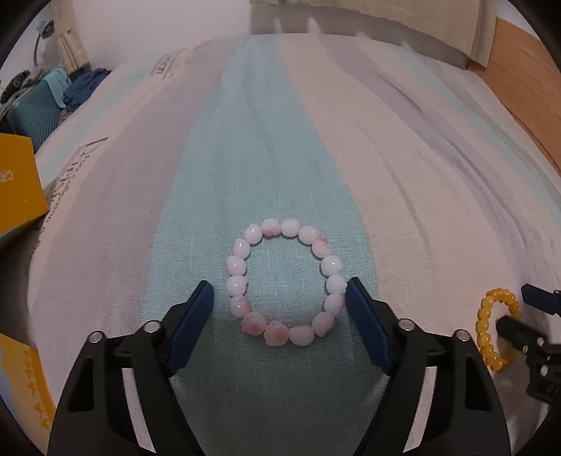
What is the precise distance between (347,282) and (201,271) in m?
0.08

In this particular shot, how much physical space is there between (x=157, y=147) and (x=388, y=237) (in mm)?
245

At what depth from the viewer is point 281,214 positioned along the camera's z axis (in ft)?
0.47

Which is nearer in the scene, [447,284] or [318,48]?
[447,284]

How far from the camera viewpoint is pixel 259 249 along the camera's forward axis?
5.01 inches

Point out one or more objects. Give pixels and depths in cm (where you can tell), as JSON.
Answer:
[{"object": "yellow box", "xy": [18, 182]}, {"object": "yellow bracelet", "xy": [486, 326]}, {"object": "striped cloth", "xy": [267, 140], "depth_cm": 19.8}]

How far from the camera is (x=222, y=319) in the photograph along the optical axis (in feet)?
0.34

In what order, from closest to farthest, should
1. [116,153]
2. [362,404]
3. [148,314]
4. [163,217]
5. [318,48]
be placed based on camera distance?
[362,404]
[148,314]
[163,217]
[116,153]
[318,48]

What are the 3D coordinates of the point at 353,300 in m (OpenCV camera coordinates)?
(0.036, 0.034, 0.095)

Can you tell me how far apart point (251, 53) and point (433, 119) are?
50.7 centimetres

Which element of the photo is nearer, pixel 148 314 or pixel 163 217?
pixel 148 314

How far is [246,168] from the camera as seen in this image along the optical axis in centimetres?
17.3

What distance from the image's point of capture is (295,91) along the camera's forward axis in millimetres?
283

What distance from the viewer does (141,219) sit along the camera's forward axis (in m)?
0.14

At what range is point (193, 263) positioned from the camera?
12.3cm

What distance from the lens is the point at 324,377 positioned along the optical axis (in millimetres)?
86

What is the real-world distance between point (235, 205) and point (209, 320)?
8.0 centimetres

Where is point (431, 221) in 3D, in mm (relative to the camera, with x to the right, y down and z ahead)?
(120, -8, 138)
